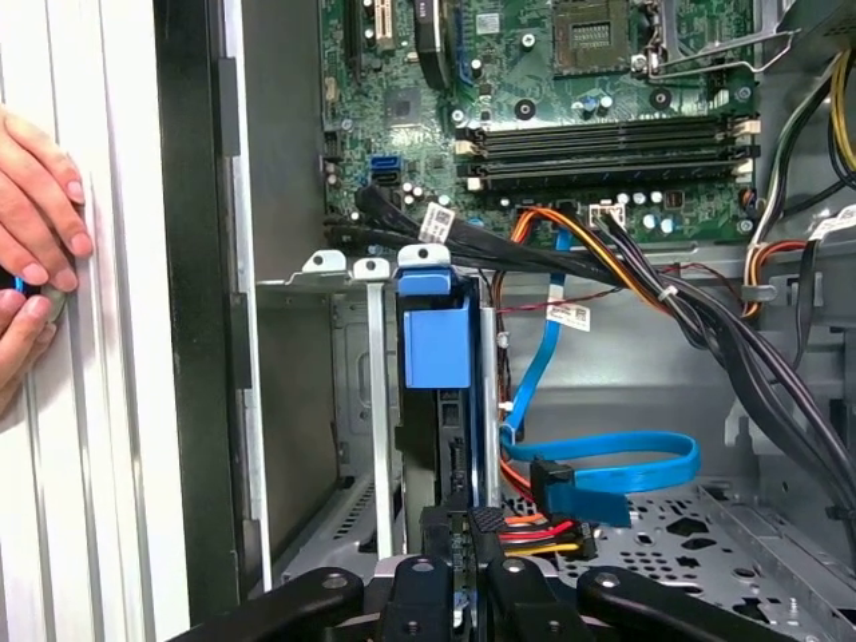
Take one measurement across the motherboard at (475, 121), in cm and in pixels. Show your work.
Real size ≈ 23.9 cm
Opposite edges: (324, 121), (756, 121)
Size in the image = 756 - 324 = 432 px
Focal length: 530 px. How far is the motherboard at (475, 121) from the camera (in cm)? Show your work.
Distance = focal length × real size / size in the image = 530 × 23.9 / 432 = 29.3 cm
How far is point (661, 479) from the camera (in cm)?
15.2
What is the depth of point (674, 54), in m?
0.289
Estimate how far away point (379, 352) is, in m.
0.183
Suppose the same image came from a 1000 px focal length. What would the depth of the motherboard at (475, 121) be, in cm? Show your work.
Distance = focal length × real size / size in the image = 1000 × 23.9 / 432 = 55.3 cm
